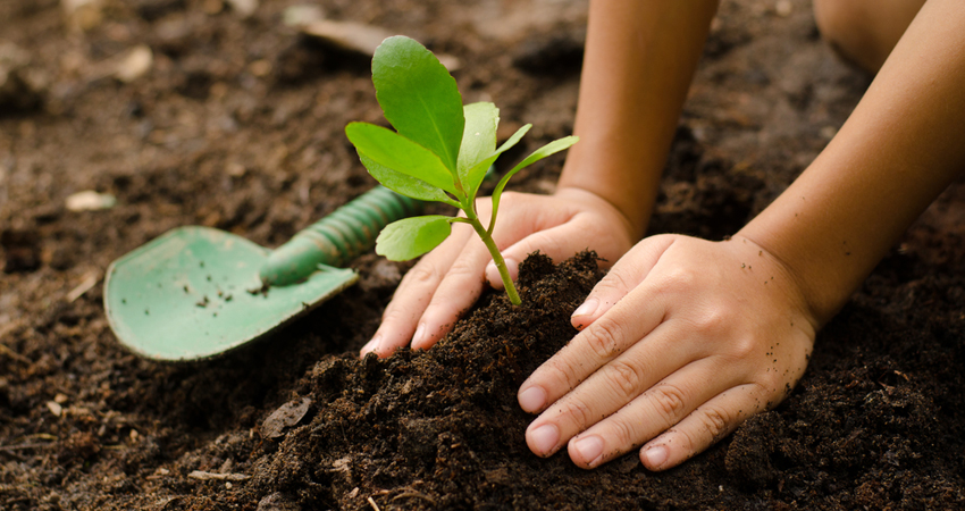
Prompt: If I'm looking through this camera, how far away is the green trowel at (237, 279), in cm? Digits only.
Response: 42.1

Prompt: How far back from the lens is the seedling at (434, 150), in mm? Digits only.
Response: 264

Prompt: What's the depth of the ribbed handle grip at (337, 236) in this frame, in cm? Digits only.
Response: 41.1

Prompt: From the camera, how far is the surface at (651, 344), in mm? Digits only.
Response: 306

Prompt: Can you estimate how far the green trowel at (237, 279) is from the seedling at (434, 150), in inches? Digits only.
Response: 8.3

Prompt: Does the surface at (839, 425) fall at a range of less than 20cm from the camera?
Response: Nope.

